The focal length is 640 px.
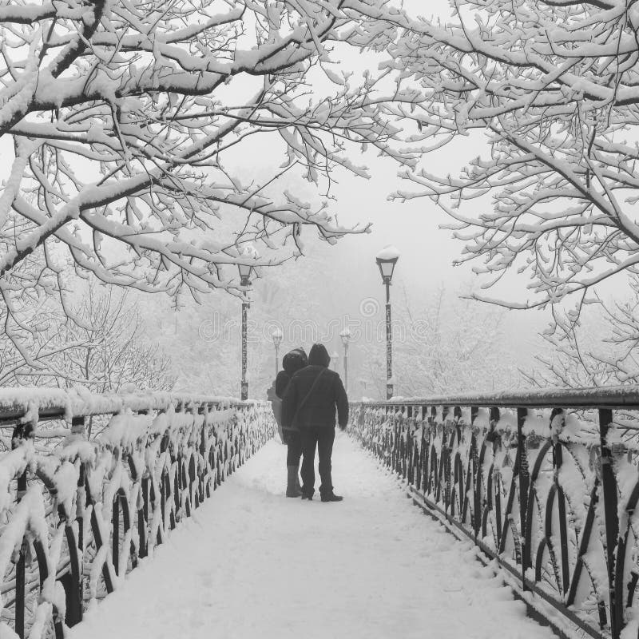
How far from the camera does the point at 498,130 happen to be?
5523 mm

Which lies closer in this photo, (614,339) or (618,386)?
(618,386)

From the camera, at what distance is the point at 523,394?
10.4ft

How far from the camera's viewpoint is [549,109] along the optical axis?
18.9 feet

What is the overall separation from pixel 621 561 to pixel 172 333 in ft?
164

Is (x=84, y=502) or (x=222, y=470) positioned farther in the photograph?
(x=222, y=470)

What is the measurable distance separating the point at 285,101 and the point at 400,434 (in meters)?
4.61

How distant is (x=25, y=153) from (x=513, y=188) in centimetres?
514

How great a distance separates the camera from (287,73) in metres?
5.42

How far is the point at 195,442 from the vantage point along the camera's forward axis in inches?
225

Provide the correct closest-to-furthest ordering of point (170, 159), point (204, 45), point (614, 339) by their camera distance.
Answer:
1. point (170, 159)
2. point (204, 45)
3. point (614, 339)

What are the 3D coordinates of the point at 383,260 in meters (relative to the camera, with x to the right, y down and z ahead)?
(1.52, -1.39, 15.15)

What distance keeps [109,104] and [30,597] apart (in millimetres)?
4128

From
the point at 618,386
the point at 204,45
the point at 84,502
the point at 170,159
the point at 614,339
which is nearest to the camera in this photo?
the point at 618,386

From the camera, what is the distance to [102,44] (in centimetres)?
496

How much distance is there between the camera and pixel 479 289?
5.81 meters

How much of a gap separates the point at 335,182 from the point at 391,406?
466 centimetres

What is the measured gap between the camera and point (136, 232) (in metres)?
6.66

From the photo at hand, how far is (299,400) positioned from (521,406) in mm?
4586

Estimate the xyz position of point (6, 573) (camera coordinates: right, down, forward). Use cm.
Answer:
(-104, 84, 212)

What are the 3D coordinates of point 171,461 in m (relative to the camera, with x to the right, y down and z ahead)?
(-1.09, 1.04, 4.73)

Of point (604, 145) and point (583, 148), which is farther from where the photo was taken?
point (604, 145)

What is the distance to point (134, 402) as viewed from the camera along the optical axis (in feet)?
12.2
